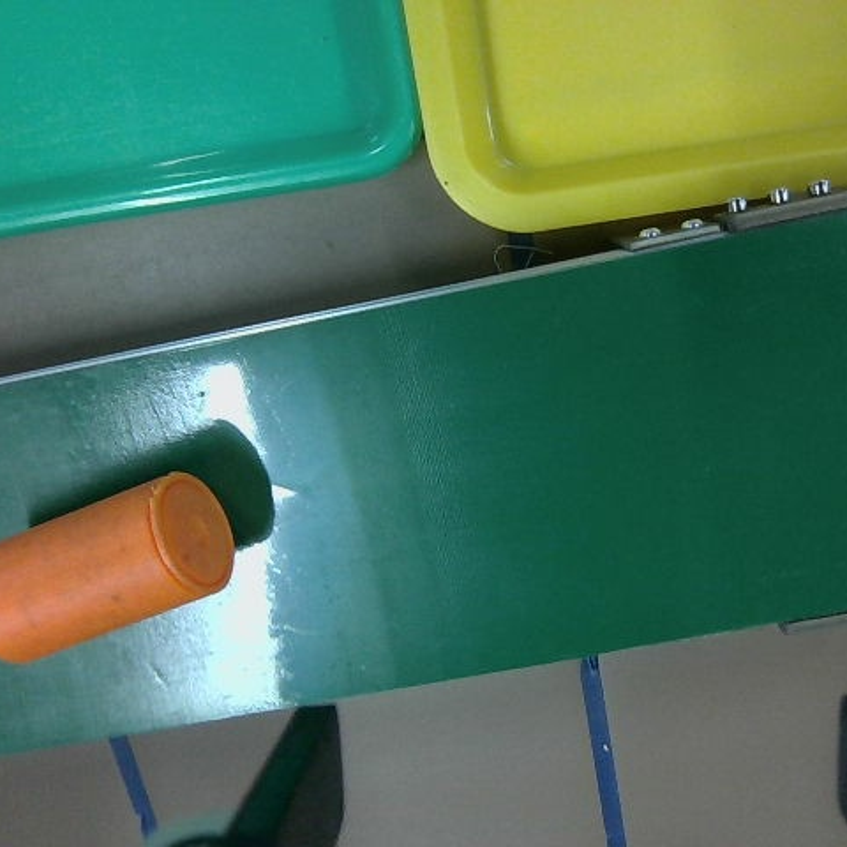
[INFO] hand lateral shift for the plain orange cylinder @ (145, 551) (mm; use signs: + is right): -142
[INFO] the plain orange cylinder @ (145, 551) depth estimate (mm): 280
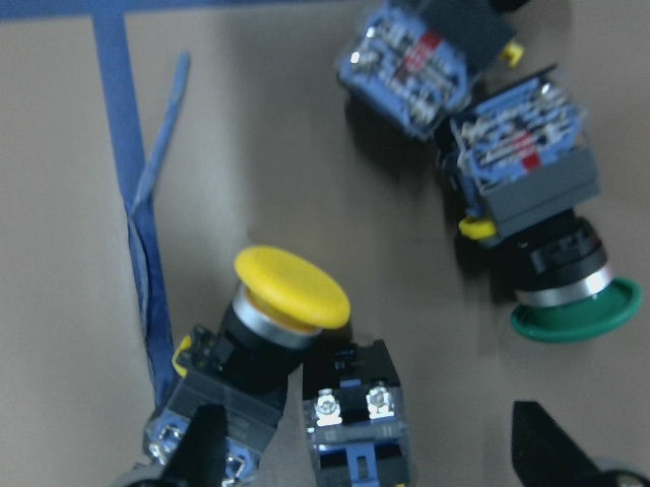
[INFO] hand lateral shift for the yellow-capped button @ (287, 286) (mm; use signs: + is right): -24
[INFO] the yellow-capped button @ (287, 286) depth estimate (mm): 137
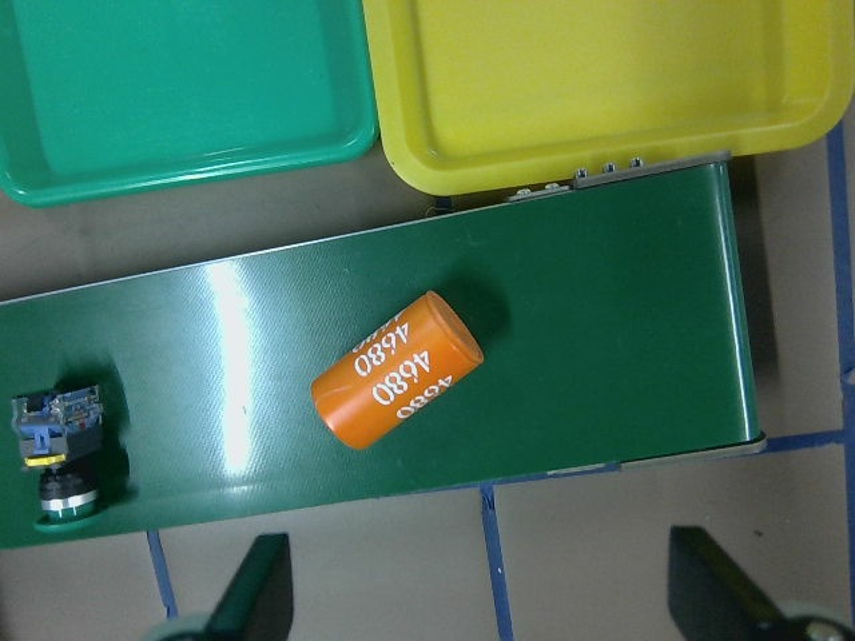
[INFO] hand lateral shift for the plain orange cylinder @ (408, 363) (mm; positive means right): -23
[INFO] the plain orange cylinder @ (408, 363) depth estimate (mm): 302
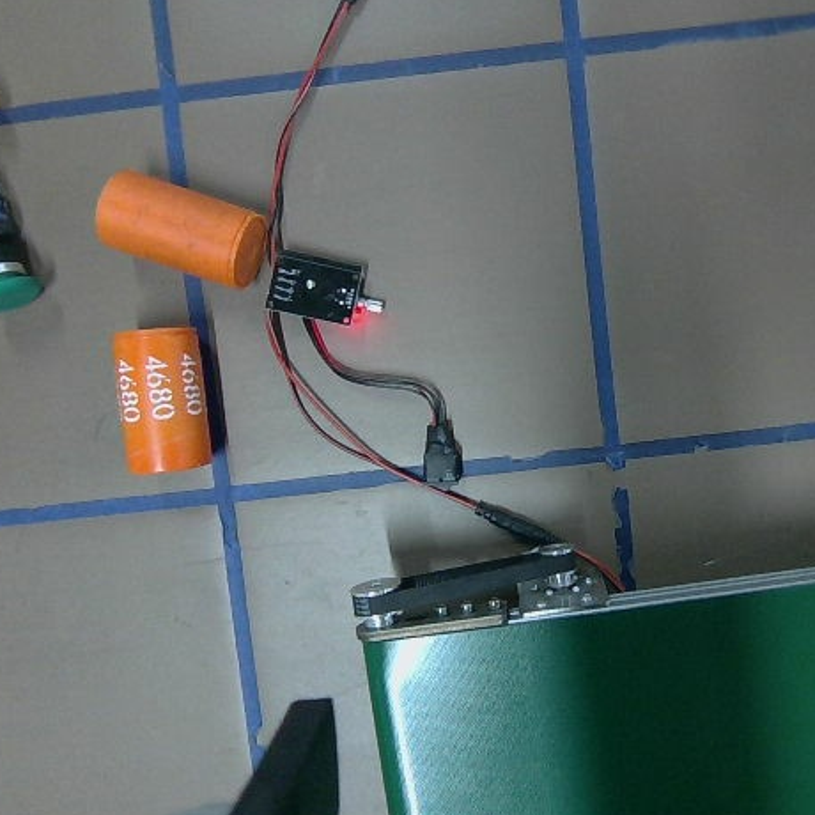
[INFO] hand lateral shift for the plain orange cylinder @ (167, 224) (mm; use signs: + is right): -203
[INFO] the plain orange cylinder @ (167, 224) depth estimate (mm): 442
